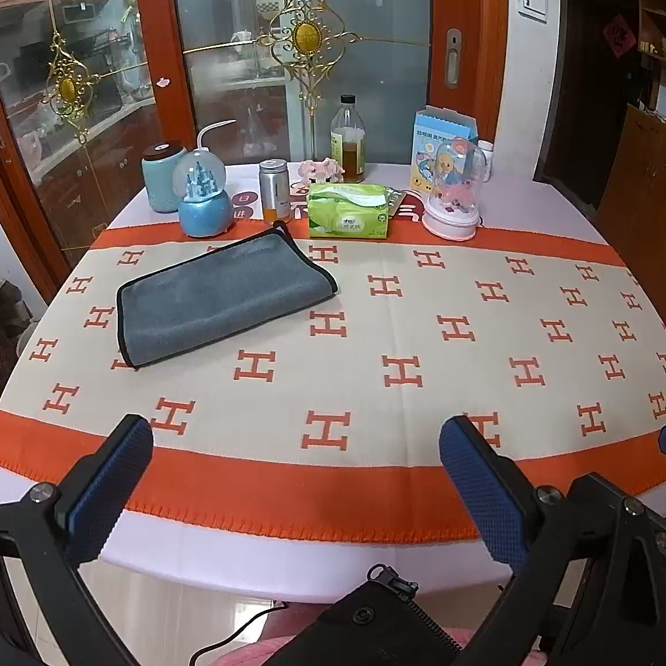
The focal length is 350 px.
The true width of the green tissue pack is 13.1 centimetres.
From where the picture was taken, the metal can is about 56.3 centimetres away.
